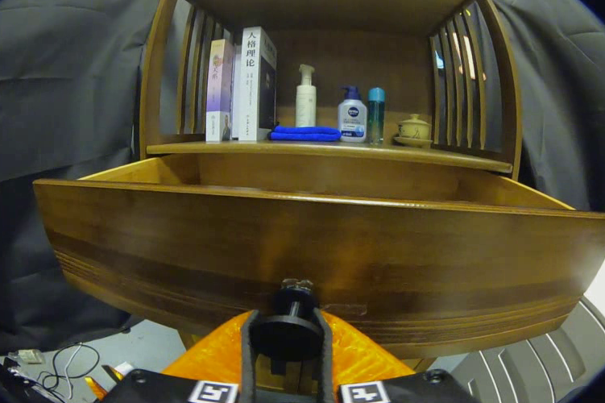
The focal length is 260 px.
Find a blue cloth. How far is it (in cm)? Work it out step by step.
Location: (287, 133)
Opposite edges: (270, 133), (340, 134)
Apparent size = √((340 - 270)² + (134 - 133)²) = 70 px
Real size ≈ 13.3 cm
Distance = focal length × real size / apparent size = 260 × 13.3 / 70 = 49.4 cm
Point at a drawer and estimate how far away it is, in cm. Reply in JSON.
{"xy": [445, 256], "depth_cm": 13.4}
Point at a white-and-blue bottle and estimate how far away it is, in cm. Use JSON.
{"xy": [352, 111], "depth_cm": 49.4}
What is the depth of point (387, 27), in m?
0.468
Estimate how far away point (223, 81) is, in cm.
42.3
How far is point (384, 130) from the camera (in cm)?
59.2
